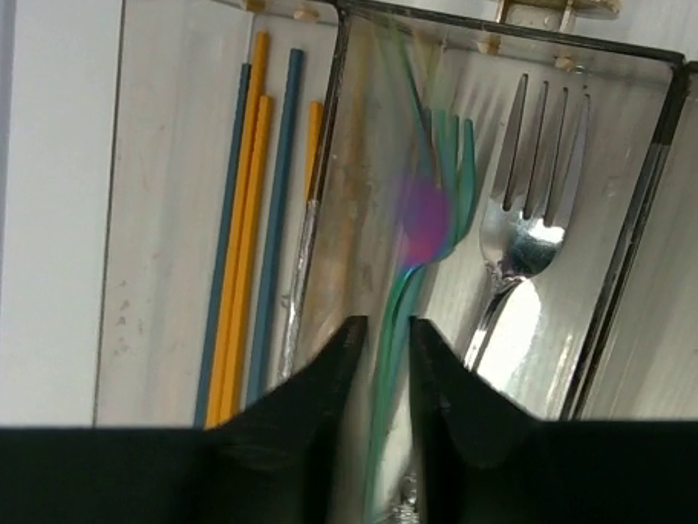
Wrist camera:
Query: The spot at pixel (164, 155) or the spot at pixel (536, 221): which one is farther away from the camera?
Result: Of the spot at pixel (164, 155) and the spot at pixel (536, 221), the more distant from the viewpoint is the spot at pixel (164, 155).
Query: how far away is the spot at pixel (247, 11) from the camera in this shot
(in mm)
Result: The depth at the spot at pixel (247, 11) is 234 millimeters.
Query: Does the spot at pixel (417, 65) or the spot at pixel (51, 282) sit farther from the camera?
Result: Ranking the spot at pixel (417, 65) and the spot at pixel (51, 282) by depth, the farther comes out as the spot at pixel (51, 282).
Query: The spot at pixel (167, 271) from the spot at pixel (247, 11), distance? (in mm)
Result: The distance separating the spot at pixel (167, 271) and the spot at pixel (247, 11) is roughly 120 millimeters.
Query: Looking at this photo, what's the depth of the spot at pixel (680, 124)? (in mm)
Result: In camera coordinates, the spot at pixel (680, 124) has a depth of 167 millimeters.
